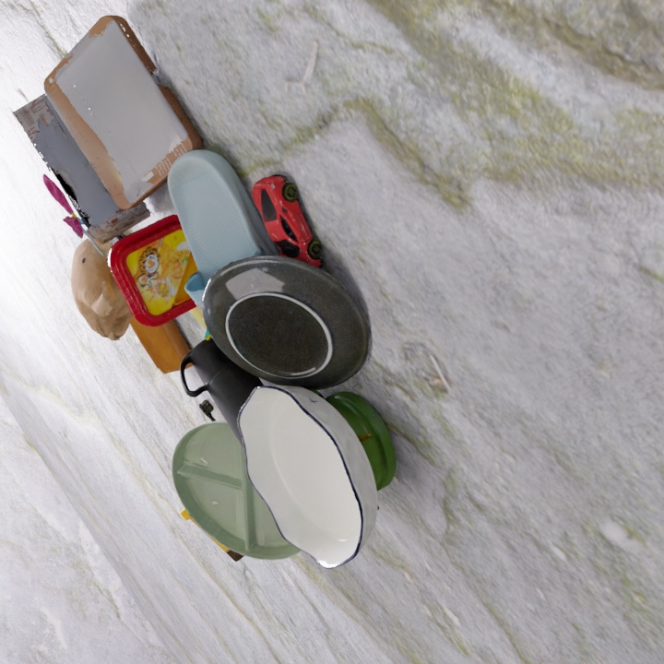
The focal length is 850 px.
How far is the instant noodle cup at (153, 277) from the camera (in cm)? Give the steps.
Endpoints: (137, 230), (179, 316)
True size ≈ 11.9 cm
Size in the image = √((179 − 137)² + (316 − 230)²) = 96 px
Distance from the camera = focal length × true size / size in the image = 850 × 11.9 / 96 = 105.4 cm
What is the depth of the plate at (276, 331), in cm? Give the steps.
Endpoints: (206, 323), (369, 323)
True size ≈ 16.5 cm
Size in the image = 369 − 206 = 163 px
Distance from the camera = focal length × true size / size in the image = 850 × 16.5 / 163 = 86.0 cm
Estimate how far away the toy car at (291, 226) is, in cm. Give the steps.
Endpoints: (276, 174), (314, 266)
True size ≈ 9.7 cm
Size in the image = √((314 − 276)² + (266 − 174)²) = 100 px
Distance from the camera = focal length × true size / size in the image = 850 × 9.7 / 100 = 82.5 cm
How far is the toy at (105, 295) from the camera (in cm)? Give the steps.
Endpoints: (83, 239), (116, 340)
True size ≈ 14.3 cm
Size in the image = √((116 − 83)² + (340 − 239)²) = 106 px
Distance from the camera = focal length × true size / size in the image = 850 × 14.3 / 106 = 114.7 cm
